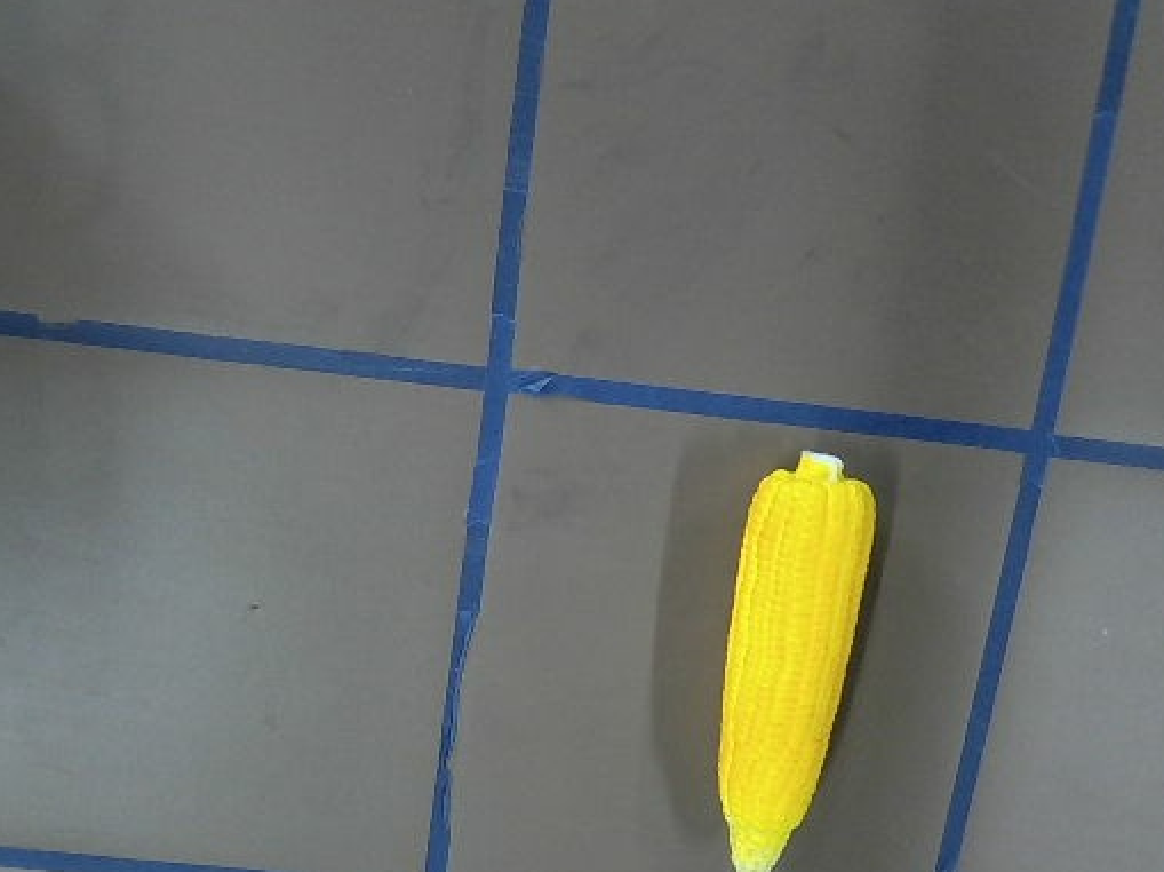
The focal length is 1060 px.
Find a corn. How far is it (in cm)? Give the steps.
Location: (794, 655)
Endpoints: (728, 657), (843, 680)
Apparent span = sqrt((843 - 728)**2 + (680 - 657)**2) = 117 px
Physical span ~ 4.7 cm
Depth = focal length * physical span / apparent span = 1060 * 4.7 / 117 = 42.6 cm
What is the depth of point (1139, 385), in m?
0.457
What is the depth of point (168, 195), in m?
0.428
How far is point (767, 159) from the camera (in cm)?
43.3
